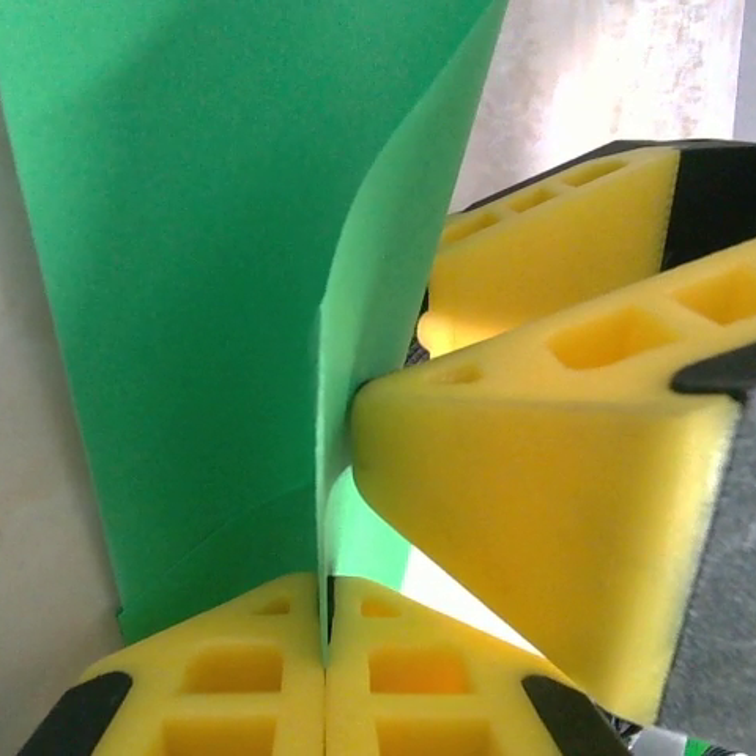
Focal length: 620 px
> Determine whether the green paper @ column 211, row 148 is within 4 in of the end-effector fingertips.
Yes
